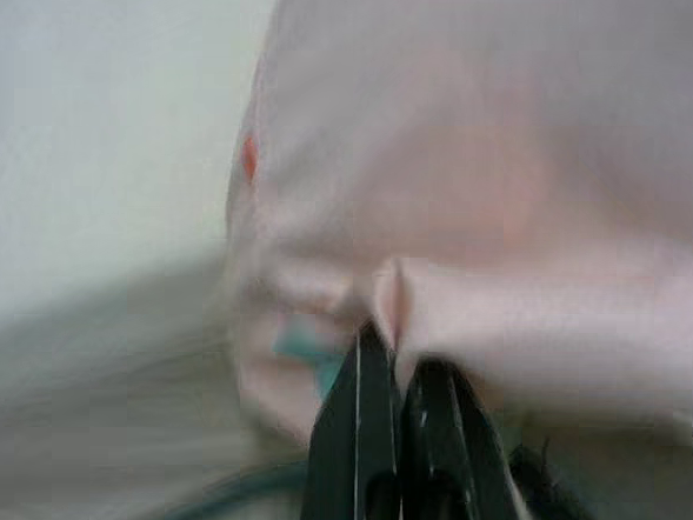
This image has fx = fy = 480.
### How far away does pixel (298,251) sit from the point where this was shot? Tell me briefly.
10.8 cm or so.

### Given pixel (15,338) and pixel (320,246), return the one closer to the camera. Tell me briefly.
Pixel (320,246) is the nearer one.

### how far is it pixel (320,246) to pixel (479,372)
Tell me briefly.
About 4.5 cm, straight-line.

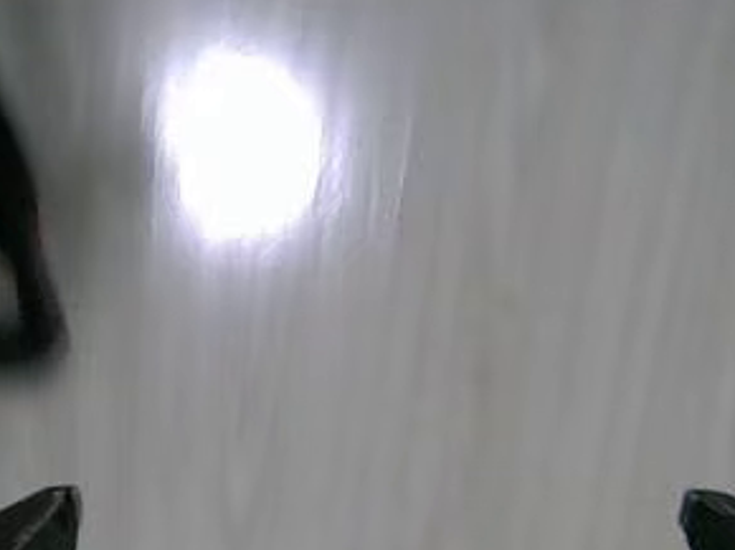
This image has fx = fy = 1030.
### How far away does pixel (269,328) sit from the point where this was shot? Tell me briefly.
59.7 cm or so.

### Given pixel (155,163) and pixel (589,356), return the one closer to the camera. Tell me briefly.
Pixel (155,163) is the nearer one.

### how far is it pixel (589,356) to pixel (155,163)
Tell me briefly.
About 29.0 cm, straight-line.

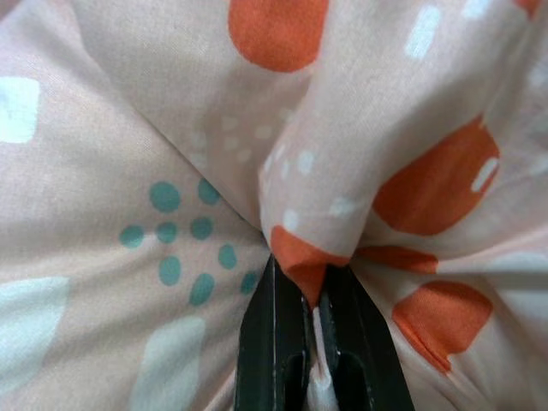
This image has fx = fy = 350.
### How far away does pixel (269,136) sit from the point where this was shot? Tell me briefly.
7.4 cm or so.

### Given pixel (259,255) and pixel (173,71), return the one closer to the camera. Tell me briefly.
Pixel (173,71) is the nearer one.

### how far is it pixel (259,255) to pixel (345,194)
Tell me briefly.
About 3.7 cm, straight-line.

